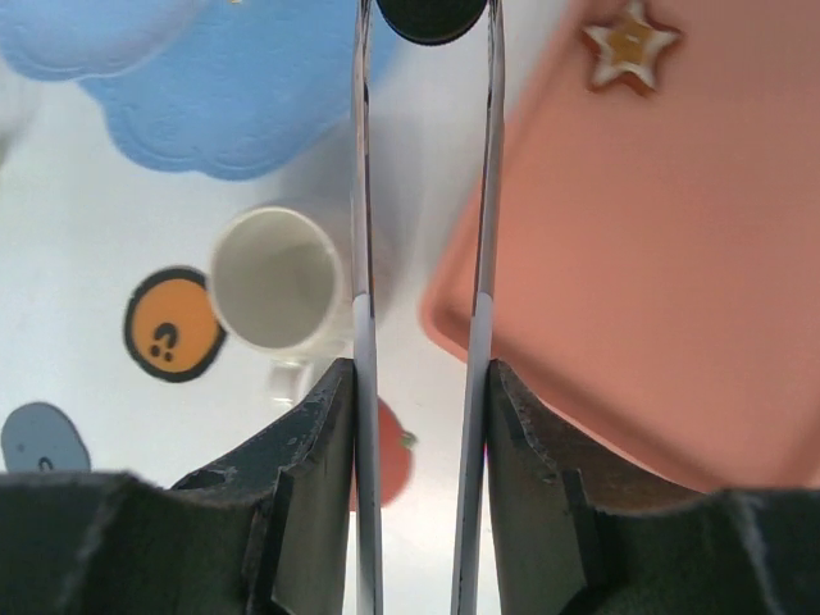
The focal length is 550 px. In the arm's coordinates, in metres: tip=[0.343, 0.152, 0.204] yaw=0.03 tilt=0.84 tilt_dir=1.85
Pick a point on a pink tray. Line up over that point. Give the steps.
Pink tray: pixel (733, 244)
Where the gripper would land: (508, 312)
Offset right in the picture ≈ 0.120 m
Offset up in the picture ≈ 0.040 m
Picture right, in the arm's axes = (cos(yaw), sin(yaw)) = (cos(0.03), sin(0.03)) = (1.000, 0.030)
Picture up, in the arm's axes = (-sin(yaw), cos(yaw)) = (-0.030, 1.000)
Move = offset right × picture right + offset up × picture up = 0.120 × (1.000, 0.030) + 0.040 × (-0.030, 1.000) = (0.119, 0.044) m
New position = tip + move = (0.343, 0.152) + (0.119, 0.044) = (0.462, 0.196) m
Distance to move = √(0.119² + 0.044²) = 0.127 m
Already lined up (within 0.02 m)? 0.127 ≥ 0.02, so no
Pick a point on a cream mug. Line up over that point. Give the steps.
Cream mug: pixel (281, 259)
Where the gripper would land: (508, 312)
Offset right in the picture ≈ -0.128 m
Offset up in the picture ≈ 0.031 m
Picture right, in the arm's axes = (cos(yaw), sin(yaw)) = (cos(0.03), sin(0.03)) = (1.000, 0.030)
Picture up, in the arm's axes = (-sin(yaw), cos(yaw)) = (-0.030, 1.000)
Move = offset right × picture right + offset up × picture up = -0.128 × (1.000, 0.030) + 0.031 × (-0.030, 1.000) = (-0.129, 0.027) m
New position = tip + move = (0.343, 0.152) + (-0.129, 0.027) = (0.214, 0.179) m
Distance to move = √((-0.129)² + 0.027²) = 0.132 m
Already lined up (within 0.02 m)? 0.132 ≥ 0.02, so no
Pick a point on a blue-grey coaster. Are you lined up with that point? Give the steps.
Blue-grey coaster: pixel (44, 447)
Where the gripper would land: (508, 312)
Offset right in the picture ≈ -0.372 m
Offset up in the picture ≈ -0.122 m
Picture right, in the arm's axes = (cos(yaw), sin(yaw)) = (cos(0.03), sin(0.03)) = (1.000, 0.030)
Picture up, in the arm's axes = (-sin(yaw), cos(yaw)) = (-0.030, 1.000)
Move = offset right × picture right + offset up × picture up = -0.372 × (1.000, 0.030) + (-0.122) × (-0.030, 1.000) = (-0.368, -0.133) m
New position = tip + move = (0.343, 0.152) + (-0.368, -0.133) = (-0.025, 0.019) m
Distance to move = √((-0.368)² + (-0.133)²) = 0.391 m
Lined up (within 0.02 m)? 0.391 ≥ 0.02, so no
